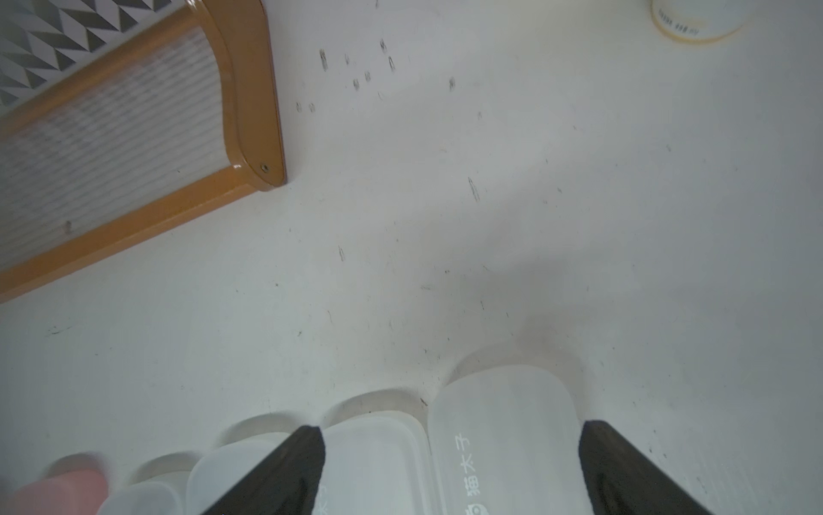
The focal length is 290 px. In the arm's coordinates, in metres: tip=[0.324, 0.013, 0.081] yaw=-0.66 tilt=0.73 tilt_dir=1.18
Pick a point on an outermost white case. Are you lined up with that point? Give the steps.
Outermost white case: pixel (503, 424)
Where the gripper would land if it went straight down: (466, 395)
Error right in the image ≈ 0.018 m
Error up in the image ≈ -0.012 m
Image right, in the arm's axes = (cos(yaw), sin(yaw)) = (cos(-0.66), sin(-0.66)) = (0.790, -0.613)
Image up, in the arm's axes = (-sin(yaw), cos(yaw)) = (0.613, 0.790)
Move = error right × image right + error up × image up = 0.018 × (0.790, -0.613) + (-0.012) × (0.613, 0.790) = (0.007, -0.021) m
New position = tip + move = (0.324, 0.013) + (0.007, -0.021) = (0.331, -0.008) m
Length of the move = √(0.007² + (-0.021)²) = 0.022 m
Lined up (within 0.02 m)? 0.022 ≥ 0.02, so no
